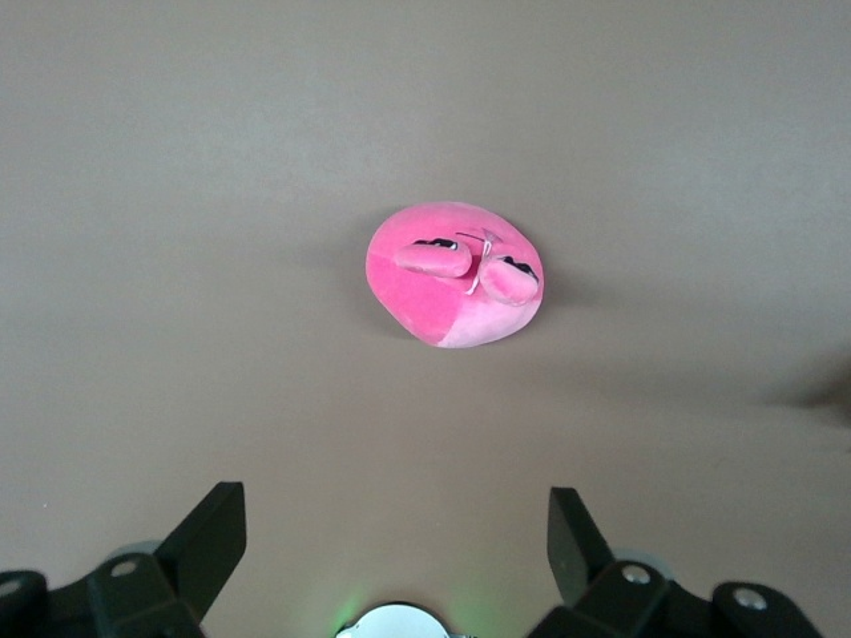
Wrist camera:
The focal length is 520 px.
To be level with the pink toy, the gripper must still advance 12 inches.
For a straight-on approach to the pink toy, shift the end effector 1 inch to the right and 2 inches up.
